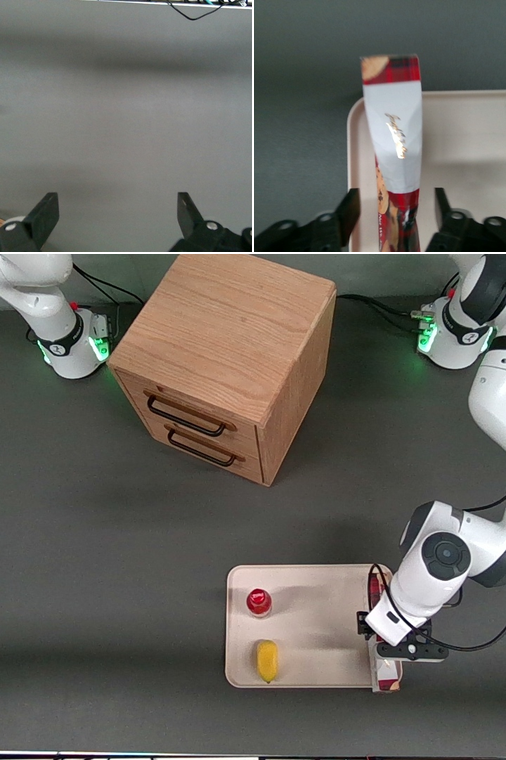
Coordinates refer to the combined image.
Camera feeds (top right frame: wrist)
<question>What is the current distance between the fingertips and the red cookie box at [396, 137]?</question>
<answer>2.4 in</answer>
